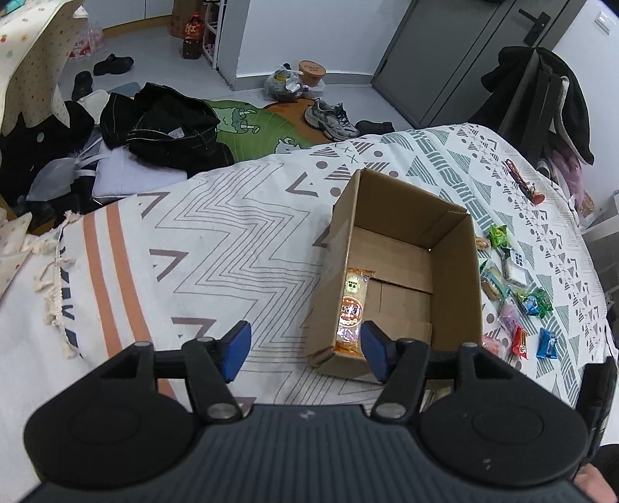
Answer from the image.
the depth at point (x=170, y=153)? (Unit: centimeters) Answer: 71.5 cm
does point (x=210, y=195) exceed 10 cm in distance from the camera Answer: yep
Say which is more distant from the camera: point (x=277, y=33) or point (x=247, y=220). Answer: point (x=277, y=33)
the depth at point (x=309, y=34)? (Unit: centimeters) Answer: 109.3 cm
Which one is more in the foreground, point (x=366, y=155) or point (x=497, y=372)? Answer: point (x=497, y=372)
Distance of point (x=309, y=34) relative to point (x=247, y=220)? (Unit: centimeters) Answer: 128.8 cm
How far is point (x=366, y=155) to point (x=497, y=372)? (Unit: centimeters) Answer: 44.4 cm
